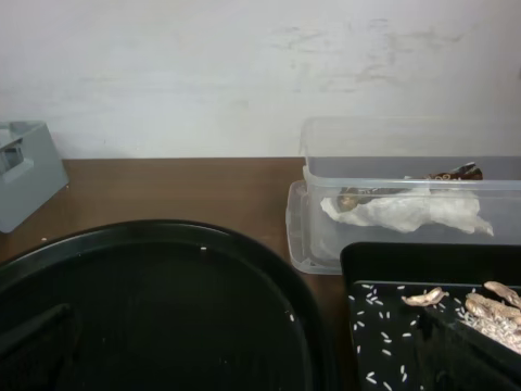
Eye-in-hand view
Input: How far away along the pointing direction is the round black tray @ x=151, y=284 from the gripper fingertips?
Output: 21.3 centimeters ahead.
Input: Need the left-right offset of the round black tray @ x=151, y=284 wrt the fingertips.
Output: Something like 9.6 centimeters left.
